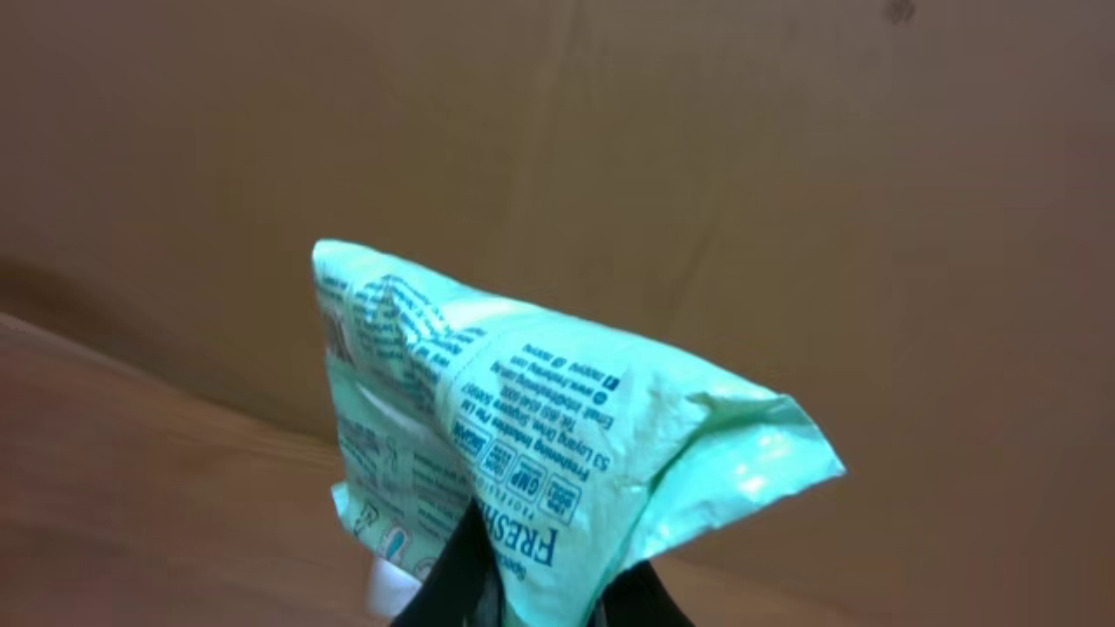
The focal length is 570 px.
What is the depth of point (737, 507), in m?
0.074
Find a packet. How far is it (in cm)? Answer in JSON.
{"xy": [516, 408], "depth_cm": 8.1}
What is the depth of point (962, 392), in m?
0.445
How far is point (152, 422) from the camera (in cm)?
59.6
